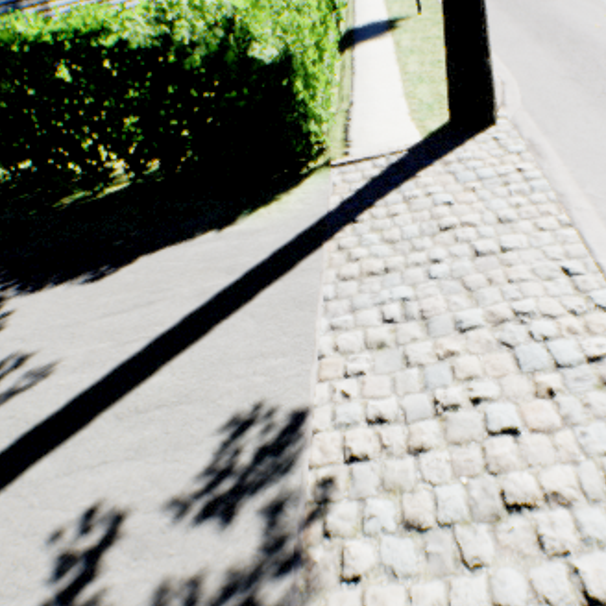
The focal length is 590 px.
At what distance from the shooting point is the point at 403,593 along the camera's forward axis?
158 inches

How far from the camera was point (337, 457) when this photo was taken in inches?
202

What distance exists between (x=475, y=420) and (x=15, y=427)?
4.64m

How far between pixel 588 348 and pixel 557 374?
0.48 m

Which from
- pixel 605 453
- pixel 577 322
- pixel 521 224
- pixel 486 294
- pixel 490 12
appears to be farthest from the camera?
pixel 490 12

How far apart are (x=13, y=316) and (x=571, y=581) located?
24.5 ft

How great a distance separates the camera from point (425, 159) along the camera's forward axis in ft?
31.5

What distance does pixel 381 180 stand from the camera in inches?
370

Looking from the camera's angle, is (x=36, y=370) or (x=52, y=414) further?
(x=36, y=370)

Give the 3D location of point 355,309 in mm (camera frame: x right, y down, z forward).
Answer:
(642, 69, 6780)

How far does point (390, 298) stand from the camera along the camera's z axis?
676cm

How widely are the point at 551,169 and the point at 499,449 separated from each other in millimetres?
5404

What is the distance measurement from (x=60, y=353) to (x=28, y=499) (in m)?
2.17

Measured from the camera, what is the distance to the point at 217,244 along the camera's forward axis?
8.91 metres

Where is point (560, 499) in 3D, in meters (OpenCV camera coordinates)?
(1.91, 1.46, 4.17)

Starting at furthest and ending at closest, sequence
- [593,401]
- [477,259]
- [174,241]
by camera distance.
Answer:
[174,241] → [477,259] → [593,401]

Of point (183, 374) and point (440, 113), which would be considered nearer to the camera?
point (183, 374)

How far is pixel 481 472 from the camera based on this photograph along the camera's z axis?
179 inches

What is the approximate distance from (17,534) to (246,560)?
2.08 m

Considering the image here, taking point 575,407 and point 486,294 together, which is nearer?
point 575,407

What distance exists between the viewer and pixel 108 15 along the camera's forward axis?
10.0 m

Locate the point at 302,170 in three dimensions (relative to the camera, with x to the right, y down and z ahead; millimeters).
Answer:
(47, -2303, 10329)

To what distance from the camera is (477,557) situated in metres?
4.03
